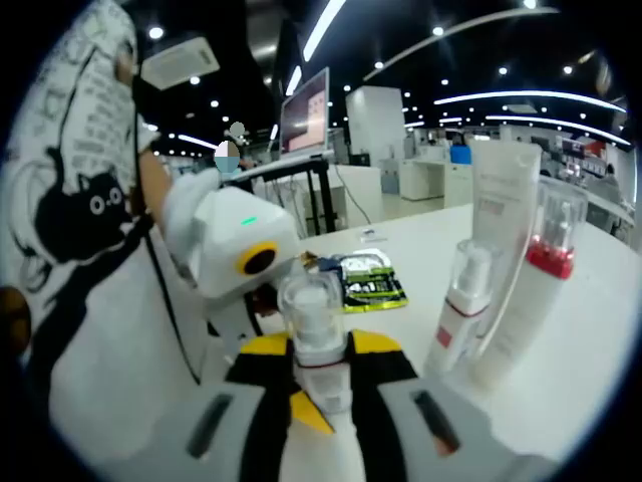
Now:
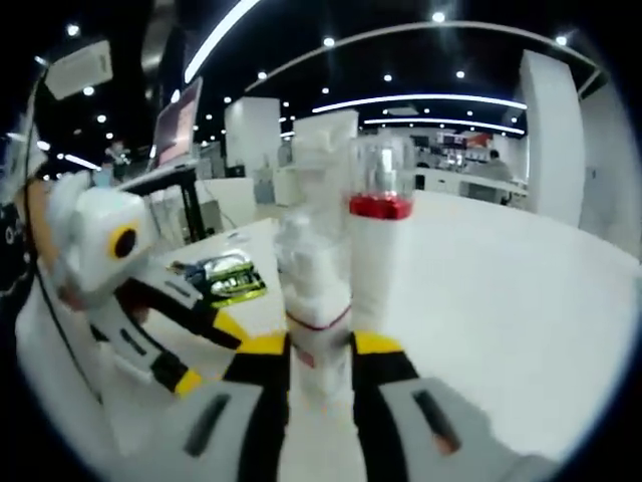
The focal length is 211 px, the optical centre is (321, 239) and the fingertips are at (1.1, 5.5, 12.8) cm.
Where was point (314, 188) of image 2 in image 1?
[492, 221]
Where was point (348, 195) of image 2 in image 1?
[526, 241]
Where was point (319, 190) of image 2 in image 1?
[497, 224]
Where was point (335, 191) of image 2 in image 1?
[513, 230]
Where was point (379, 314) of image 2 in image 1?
[516, 359]
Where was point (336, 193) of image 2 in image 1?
[513, 233]
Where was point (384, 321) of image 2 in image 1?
[517, 365]
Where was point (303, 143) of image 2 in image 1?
[485, 169]
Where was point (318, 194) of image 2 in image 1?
[495, 228]
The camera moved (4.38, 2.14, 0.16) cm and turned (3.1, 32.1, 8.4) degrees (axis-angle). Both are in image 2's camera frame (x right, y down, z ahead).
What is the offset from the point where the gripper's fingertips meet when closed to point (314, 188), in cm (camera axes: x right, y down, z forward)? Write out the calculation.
In image 1: (492, 221)
Lens distortion: too large to triangulate
Estimated depth ≈ 15.4 cm
Right of the camera ≈ -0.5 cm
Down from the camera ≈ -3.9 cm
From the fingertips = (right, down, depth) − fingertips = (-0.5, -3.9, 15.4) − (1.1, 5.5, 12.8) = (-1.6, -9.4, 2.6) cm
Between the fingers? no
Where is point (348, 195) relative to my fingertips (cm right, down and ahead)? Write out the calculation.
In image 1: (526, 241)
Lens distortion: too large to triangulate
Estimated depth ≈ 13.8 cm
Right of the camera = (x − centre x) × depth ÷ focal length = (348 − 321) × 13.8 ÷ 211 = 1.8 cm
Down from the camera = (y − centre y) × depth ÷ focal length = (195 − 239) × 13.8 ÷ 211 = -2.9 cm
From the fingertips = (right, down, depth) − fingertips = (1.8, -2.9, 13.8) − (1.1, 5.5, 12.8) = (0.7, -8.4, 1.0) cm
Between the fingers? no
